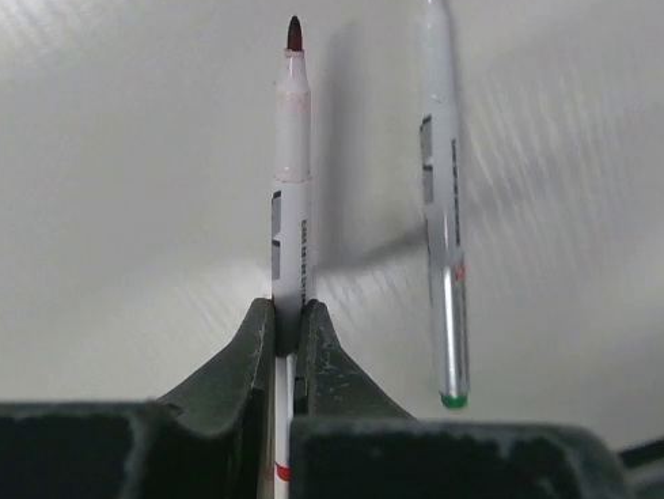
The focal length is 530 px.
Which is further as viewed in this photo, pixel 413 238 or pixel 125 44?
pixel 413 238

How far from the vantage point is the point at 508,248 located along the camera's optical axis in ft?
0.520

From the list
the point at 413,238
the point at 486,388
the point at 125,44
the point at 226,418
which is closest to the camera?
the point at 226,418

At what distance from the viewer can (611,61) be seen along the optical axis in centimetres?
13.6

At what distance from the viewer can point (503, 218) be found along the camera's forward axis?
15.4 centimetres

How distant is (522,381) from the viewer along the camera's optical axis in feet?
0.591

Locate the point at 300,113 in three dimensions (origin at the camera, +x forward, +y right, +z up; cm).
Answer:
(12.0, -0.7, 3.1)

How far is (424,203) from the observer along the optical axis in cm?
15.1

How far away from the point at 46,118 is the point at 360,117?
0.085m

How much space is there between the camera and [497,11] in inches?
5.13

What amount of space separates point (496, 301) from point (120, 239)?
11.6cm

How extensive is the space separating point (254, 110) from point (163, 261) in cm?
5.4

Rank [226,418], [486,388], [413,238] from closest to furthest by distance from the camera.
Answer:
1. [226,418]
2. [413,238]
3. [486,388]

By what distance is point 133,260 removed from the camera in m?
0.159

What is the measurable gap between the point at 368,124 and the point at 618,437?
145 millimetres

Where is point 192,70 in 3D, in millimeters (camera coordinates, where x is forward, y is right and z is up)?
(135, -36, 46)

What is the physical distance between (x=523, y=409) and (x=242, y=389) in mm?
130

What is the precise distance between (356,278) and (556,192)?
0.203 ft

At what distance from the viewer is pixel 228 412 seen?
0.078m

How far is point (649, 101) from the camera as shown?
14.0cm

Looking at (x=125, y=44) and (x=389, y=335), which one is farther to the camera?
(x=389, y=335)

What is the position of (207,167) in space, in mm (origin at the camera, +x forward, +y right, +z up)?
(147, -35, 23)
